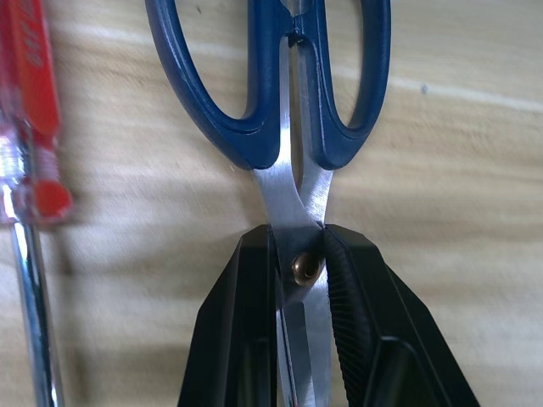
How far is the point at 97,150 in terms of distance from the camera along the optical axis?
97 millimetres

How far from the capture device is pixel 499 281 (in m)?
0.126

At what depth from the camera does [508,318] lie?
0.411 feet

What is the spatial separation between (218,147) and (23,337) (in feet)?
0.235

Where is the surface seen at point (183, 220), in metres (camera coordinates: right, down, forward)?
(-0.026, 0.005, 0.101)

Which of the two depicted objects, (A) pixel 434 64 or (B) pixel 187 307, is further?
(A) pixel 434 64

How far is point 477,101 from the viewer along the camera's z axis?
0.131 m

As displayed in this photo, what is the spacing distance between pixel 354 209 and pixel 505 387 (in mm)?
88

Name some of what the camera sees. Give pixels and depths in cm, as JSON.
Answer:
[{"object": "red-handled screwdriver", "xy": [30, 128], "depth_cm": 8.5}]

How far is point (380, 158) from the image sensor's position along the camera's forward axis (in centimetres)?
11.9

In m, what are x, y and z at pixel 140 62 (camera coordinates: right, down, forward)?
(-0.040, -0.043, 0.102)

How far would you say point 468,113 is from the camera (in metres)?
0.130

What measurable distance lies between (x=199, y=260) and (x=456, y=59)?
124mm

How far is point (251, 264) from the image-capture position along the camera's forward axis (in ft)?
0.244

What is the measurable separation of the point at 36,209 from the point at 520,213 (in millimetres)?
165

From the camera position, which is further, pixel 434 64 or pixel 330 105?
pixel 434 64

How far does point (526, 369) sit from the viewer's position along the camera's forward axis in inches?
4.92
